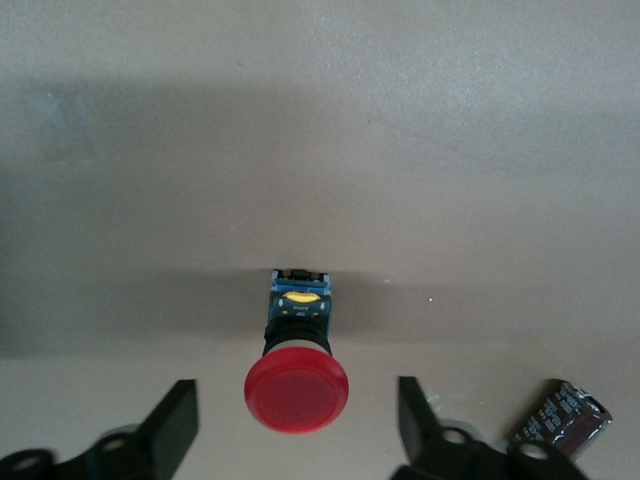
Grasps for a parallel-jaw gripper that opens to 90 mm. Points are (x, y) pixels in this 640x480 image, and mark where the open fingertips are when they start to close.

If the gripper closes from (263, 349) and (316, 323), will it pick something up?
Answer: No

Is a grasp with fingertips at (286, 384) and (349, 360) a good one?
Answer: No

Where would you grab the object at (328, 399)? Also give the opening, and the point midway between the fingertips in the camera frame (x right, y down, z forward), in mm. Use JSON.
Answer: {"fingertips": [[225, 348], [367, 347]], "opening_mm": 61, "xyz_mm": [-11, 44, 166]}

